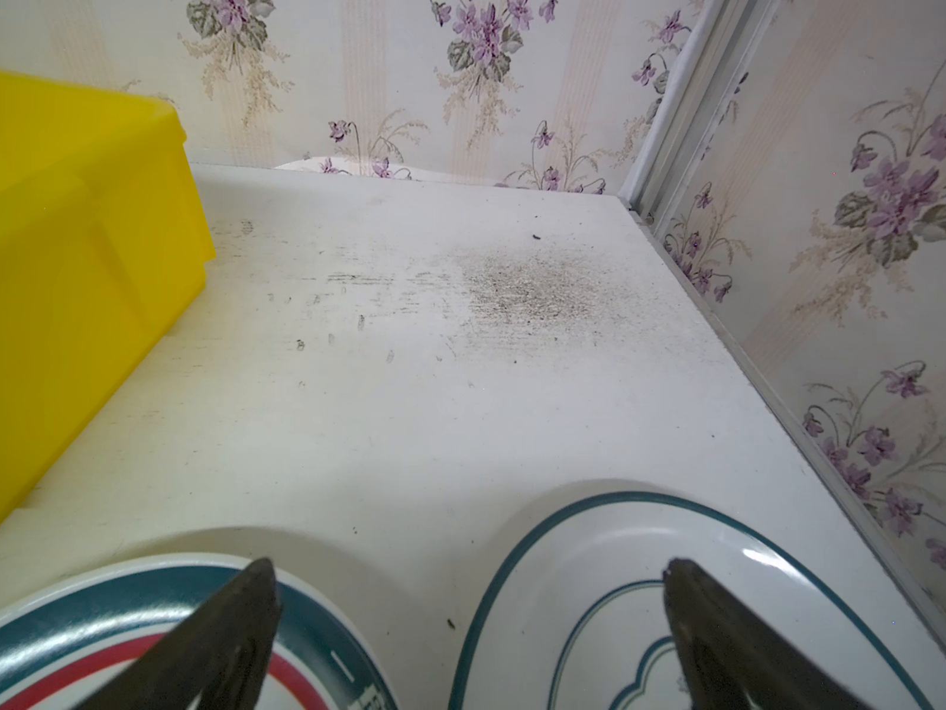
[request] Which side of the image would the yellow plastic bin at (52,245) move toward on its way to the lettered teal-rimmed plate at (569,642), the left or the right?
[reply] Right.
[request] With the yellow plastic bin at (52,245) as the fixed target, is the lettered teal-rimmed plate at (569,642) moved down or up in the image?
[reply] Up.
